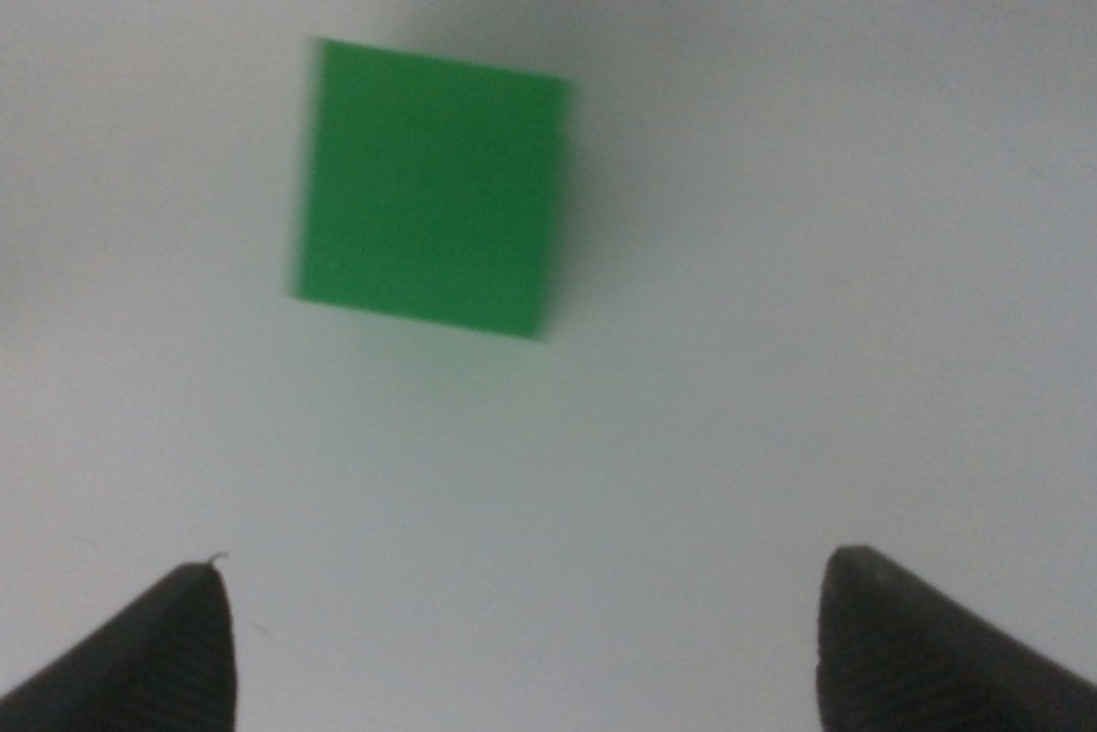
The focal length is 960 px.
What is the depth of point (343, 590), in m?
0.238
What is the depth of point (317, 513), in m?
0.237
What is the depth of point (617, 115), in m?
0.232
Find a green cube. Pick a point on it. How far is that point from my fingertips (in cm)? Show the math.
Where the fingertips would meet: at (531, 619), depth: about 11.9 cm
Green cube: at (432, 188), depth: about 18.6 cm
Forward = object depth - fingertip depth = 18.6 - 11.9 = 6.7 cm
Right of the fingertips: about -1.7 cm
Down from the fingertips: about -6.7 cm
Straight-line distance = sqrt(forward^2 + right^2 + down^2) = sqrt(6.7^2 + (-1.7)^2 + (-6.7)^2) = 9.6 cm
